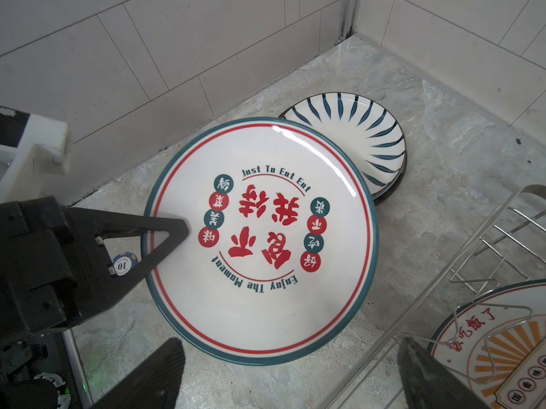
How wide must the gripper open to fit around the chosen plate at pixel (261, 286) in centimetres? Round it. Return JSON. -> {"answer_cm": 18}
Guess how far the striped plate at pixel (352, 120) is from the lens. [centimetres] Round it. Return JSON. -> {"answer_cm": 38}
Which sits closer to the camera, the dish rack at pixel (534, 247) or the chosen plate at pixel (261, 286), in this frame? Return JSON. -> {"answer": "chosen plate"}
